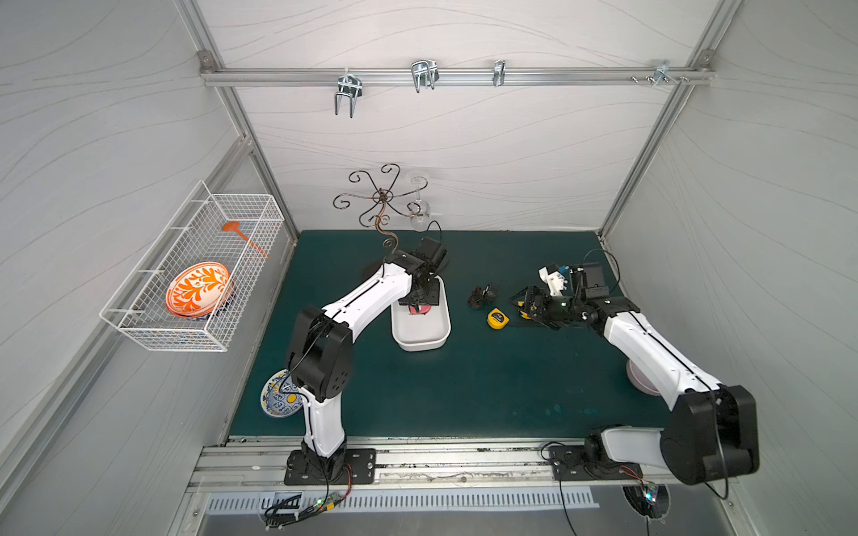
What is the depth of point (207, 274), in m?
0.654
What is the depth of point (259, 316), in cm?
104.0
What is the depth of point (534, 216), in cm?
121.7
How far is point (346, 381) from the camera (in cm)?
52.9
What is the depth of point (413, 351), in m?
0.925
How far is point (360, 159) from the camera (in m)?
1.034
